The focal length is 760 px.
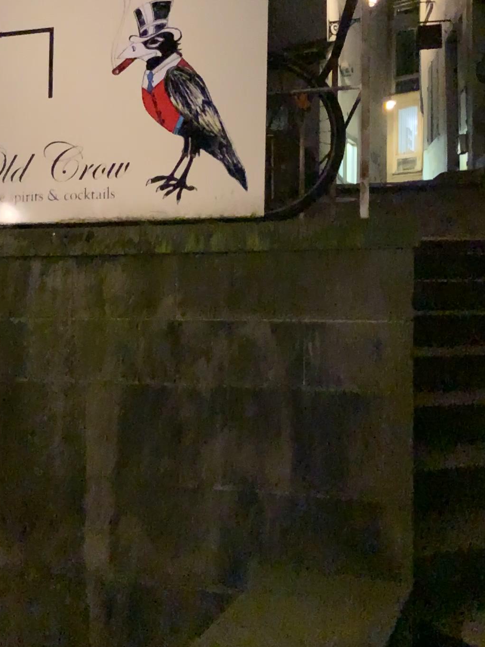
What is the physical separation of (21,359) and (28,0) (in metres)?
1.38

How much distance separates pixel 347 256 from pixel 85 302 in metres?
0.96

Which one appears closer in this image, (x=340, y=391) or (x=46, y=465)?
(x=340, y=391)

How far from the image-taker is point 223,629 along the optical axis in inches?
84.1

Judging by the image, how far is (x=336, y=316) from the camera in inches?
99.2

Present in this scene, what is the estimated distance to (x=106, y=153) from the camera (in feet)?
9.08

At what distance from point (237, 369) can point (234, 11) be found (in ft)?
4.18

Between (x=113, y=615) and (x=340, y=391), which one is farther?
(x=113, y=615)

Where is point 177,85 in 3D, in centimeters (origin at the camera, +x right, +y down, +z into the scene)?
(-23, -86, 270)

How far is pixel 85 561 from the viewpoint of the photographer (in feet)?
9.11

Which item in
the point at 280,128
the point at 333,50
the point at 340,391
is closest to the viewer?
the point at 340,391

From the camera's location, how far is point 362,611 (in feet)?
7.44

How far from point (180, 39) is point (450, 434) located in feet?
6.63

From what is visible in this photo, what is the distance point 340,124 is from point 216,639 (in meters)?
1.81

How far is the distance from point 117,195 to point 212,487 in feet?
3.63

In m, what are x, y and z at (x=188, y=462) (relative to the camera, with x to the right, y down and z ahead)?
(-0.19, 0.49, 2.68)

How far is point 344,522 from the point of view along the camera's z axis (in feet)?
8.34

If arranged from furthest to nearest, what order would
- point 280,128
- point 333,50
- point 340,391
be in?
point 333,50 → point 280,128 → point 340,391

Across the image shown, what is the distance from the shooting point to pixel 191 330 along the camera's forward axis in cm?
265

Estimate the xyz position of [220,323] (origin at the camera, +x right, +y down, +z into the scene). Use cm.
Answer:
(-8, 0, 262)

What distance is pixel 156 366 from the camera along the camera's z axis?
8.83 feet

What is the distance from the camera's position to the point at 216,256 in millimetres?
2621
